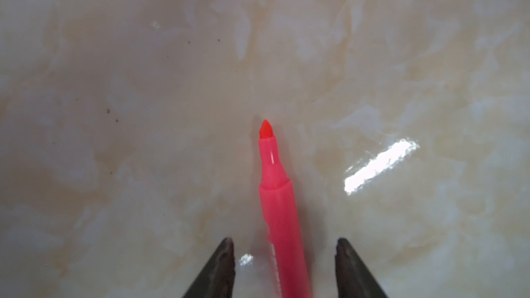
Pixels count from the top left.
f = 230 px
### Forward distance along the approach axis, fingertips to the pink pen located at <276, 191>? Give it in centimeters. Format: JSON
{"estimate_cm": 1.2}

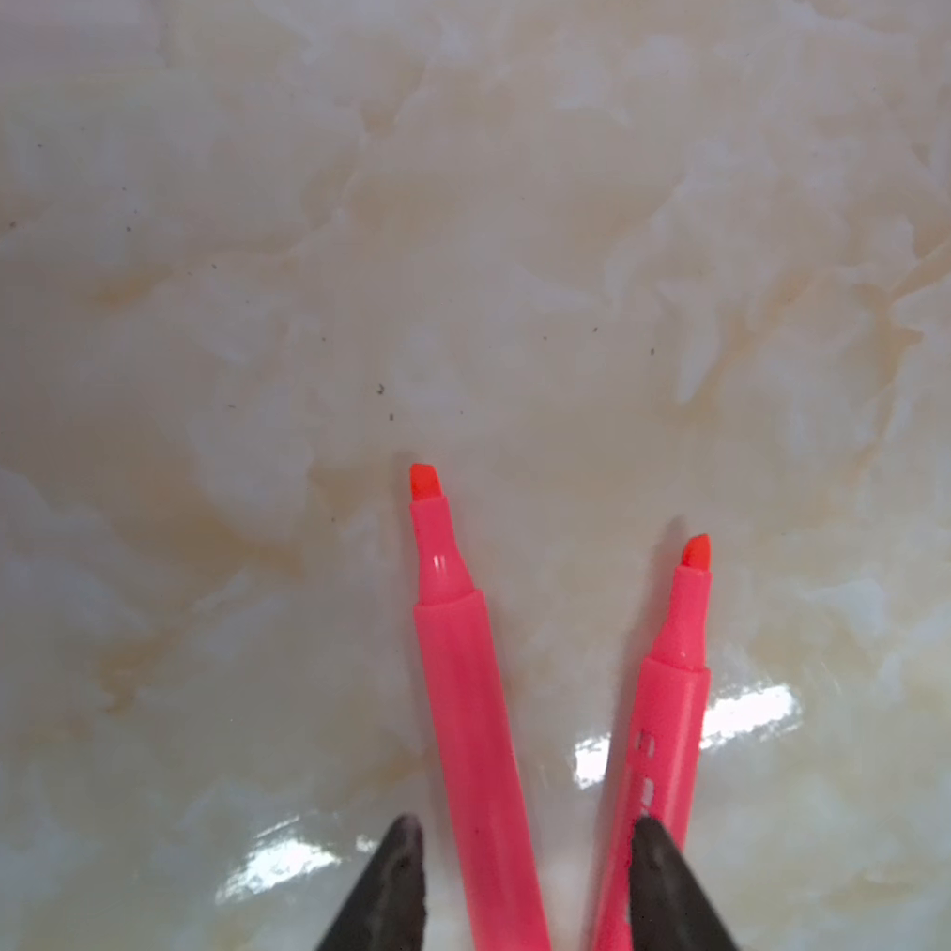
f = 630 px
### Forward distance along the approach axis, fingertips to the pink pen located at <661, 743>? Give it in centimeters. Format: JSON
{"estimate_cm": 3.3}

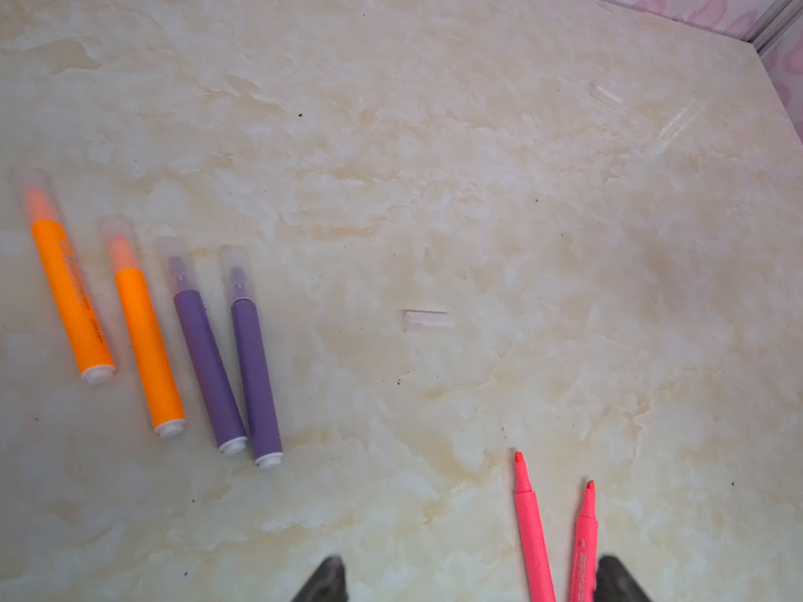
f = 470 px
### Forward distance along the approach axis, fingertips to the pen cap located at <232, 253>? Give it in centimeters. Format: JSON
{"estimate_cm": 23.8}

